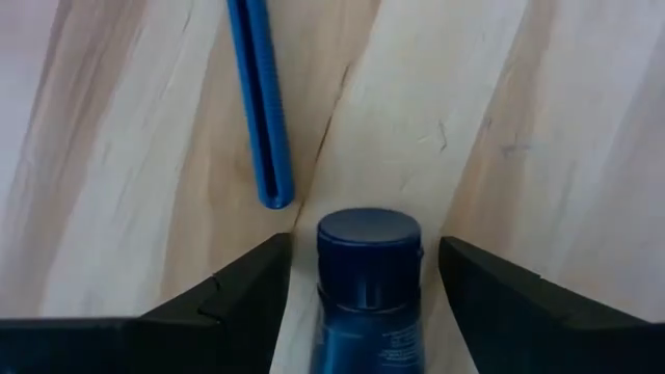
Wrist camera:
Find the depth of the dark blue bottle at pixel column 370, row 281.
8.7 cm

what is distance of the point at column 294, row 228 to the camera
11.0 cm

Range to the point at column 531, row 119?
10.8 cm

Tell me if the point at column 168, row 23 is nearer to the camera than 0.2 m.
yes

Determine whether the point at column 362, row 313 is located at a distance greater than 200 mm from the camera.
no

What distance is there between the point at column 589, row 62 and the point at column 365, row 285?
9.9 cm

